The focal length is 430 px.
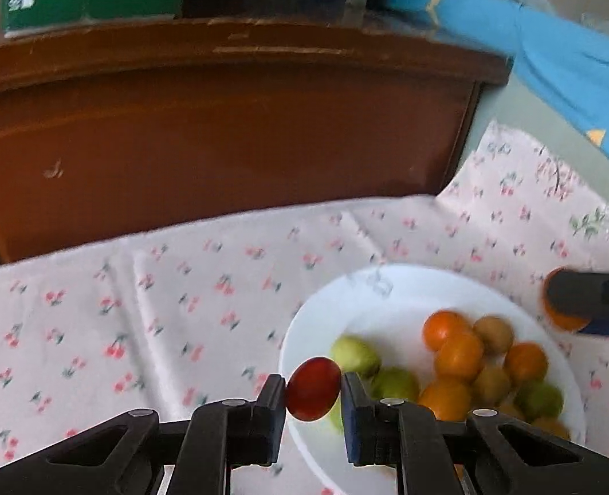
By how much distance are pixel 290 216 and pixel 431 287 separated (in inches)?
5.20

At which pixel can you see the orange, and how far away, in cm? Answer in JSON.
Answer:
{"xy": [566, 323], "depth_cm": 15.5}

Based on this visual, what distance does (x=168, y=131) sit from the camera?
0.927 feet

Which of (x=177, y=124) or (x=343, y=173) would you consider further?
(x=343, y=173)

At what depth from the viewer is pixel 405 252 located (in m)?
0.355

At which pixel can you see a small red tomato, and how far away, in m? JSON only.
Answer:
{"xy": [314, 389], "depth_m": 0.138}

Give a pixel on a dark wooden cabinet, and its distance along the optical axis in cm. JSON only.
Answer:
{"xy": [213, 137], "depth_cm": 30.2}

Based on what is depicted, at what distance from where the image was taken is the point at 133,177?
29.3cm

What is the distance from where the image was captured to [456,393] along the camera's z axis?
0.677ft

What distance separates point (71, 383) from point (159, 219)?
151 millimetres

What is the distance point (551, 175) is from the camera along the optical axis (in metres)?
0.334

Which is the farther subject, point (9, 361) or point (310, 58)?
point (310, 58)

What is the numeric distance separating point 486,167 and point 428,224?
86 mm

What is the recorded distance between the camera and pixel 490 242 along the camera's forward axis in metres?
0.386

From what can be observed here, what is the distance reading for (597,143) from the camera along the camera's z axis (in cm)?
29.0

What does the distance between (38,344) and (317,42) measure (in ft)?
0.887

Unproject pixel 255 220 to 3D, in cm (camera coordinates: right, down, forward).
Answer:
(-4.0, -2.2, 35.2)

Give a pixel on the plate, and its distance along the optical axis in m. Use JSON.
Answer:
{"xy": [374, 286], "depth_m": 0.299}

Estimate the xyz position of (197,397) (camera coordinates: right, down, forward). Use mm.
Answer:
(-60, 83, 222)

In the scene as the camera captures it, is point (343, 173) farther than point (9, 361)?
Yes

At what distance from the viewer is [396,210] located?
1.304ft
